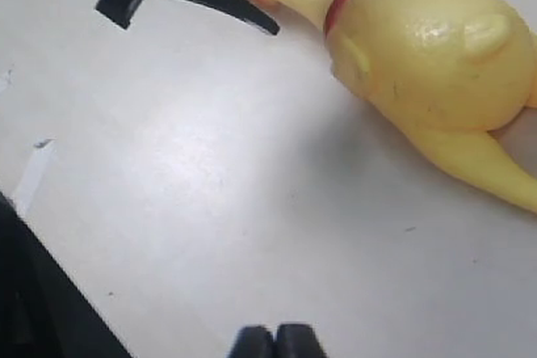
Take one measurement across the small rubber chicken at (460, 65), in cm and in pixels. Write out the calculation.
Real size: about 8.6 cm
Edge pixels: (406, 135), (508, 5)
Size in the image = sqrt((508 - 406)^2 + (135 - 5)^2) = 165 px
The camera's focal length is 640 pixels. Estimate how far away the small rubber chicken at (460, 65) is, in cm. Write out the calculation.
Distance = focal length * real size / size in the image = 640 * 8.6 / 165 = 33.4 cm
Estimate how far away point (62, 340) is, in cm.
48.4
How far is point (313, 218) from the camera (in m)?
0.397
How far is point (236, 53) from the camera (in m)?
0.492
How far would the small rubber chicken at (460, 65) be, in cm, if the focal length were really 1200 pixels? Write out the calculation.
Distance = focal length * real size / size in the image = 1200 * 8.6 / 165 = 62.5 cm
